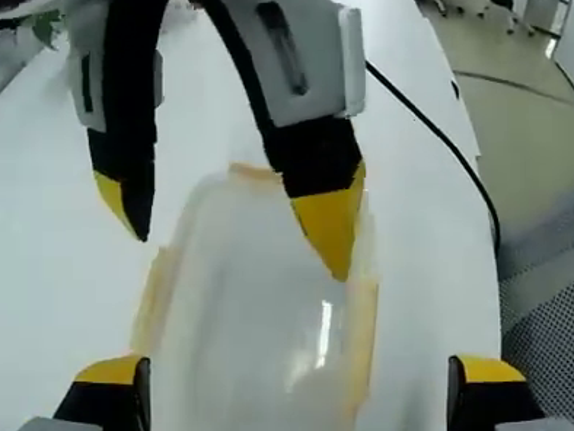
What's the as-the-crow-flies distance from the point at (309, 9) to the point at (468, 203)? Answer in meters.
About 0.236 m, straight-line.

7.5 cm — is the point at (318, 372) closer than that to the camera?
No

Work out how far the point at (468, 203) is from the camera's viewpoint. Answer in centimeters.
Approximately 23.6 cm.

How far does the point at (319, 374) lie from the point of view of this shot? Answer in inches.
Around 7.2 in.

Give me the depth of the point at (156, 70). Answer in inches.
Roughly 5.0 in.

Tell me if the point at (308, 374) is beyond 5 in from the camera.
Yes

